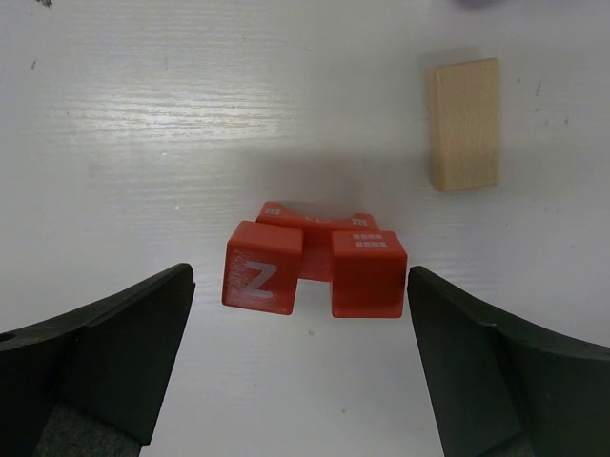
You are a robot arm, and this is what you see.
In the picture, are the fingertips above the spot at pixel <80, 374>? yes
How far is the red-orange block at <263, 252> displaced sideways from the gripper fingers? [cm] left 1.4
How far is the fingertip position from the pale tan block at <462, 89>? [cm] 11.2
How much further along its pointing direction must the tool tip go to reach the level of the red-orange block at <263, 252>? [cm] 0.6
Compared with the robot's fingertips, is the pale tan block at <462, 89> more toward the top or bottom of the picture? top
